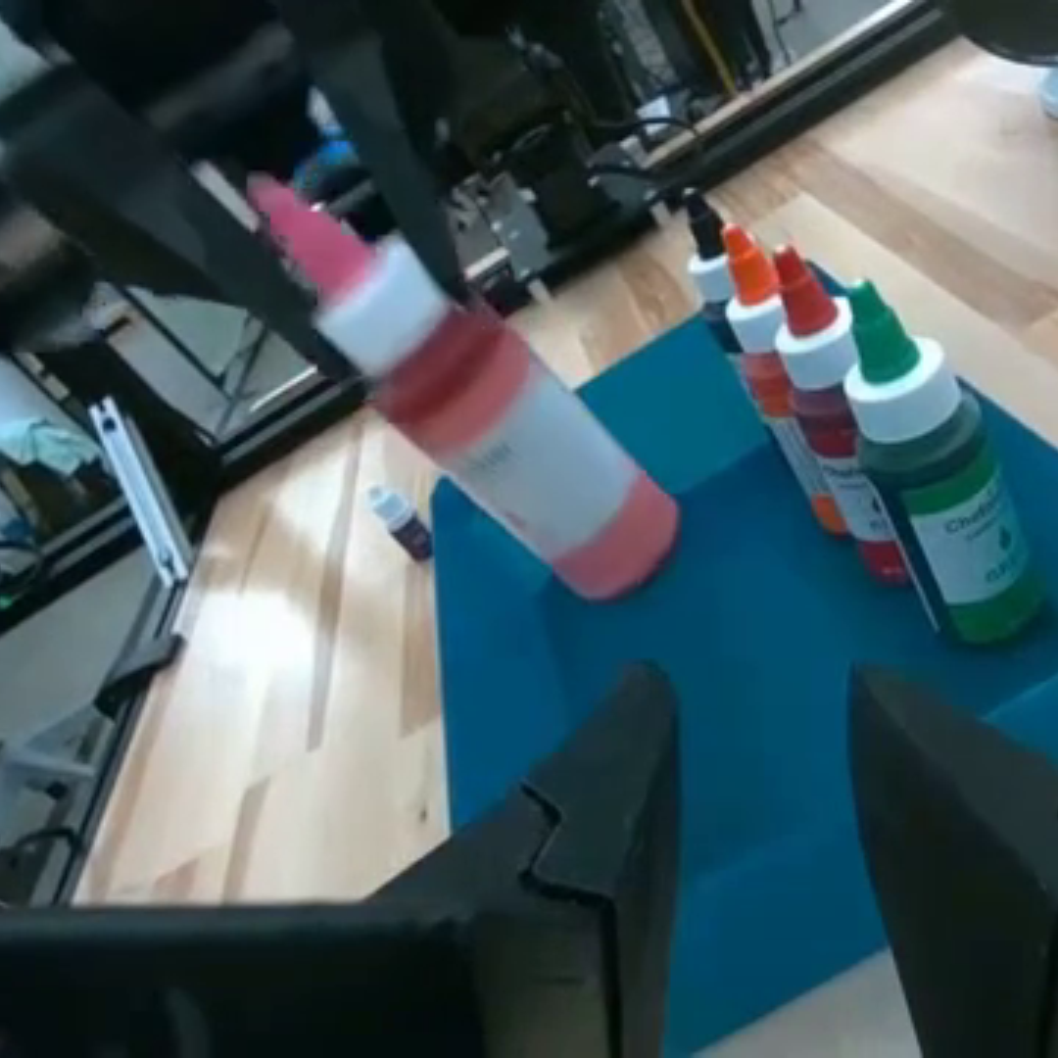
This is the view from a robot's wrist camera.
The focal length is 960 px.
Is more or less of the green-capped bottle at (927, 459) found on the photo's left half than on its right half?
Answer:
Less.
To put the white cap at (900, 409) at the image centre by sliding the object itself, should it move right or left?
Answer:
Left.
